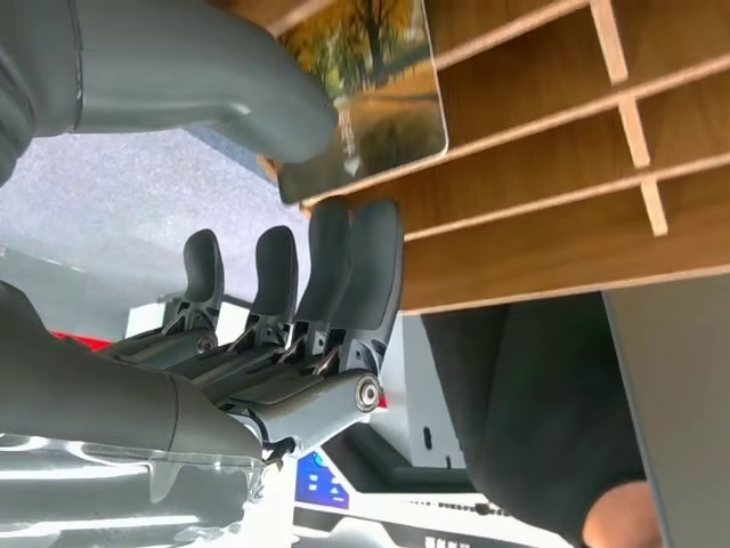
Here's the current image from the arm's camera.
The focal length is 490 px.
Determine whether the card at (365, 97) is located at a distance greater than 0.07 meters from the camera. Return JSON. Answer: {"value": true}
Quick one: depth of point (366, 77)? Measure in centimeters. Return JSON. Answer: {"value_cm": 12.6}
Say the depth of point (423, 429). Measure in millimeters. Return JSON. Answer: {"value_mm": 1031}
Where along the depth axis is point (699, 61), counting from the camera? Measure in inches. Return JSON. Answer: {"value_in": 3.8}
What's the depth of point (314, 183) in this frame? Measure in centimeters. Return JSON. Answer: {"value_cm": 13.5}
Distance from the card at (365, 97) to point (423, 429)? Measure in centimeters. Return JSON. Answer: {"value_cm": 98.4}
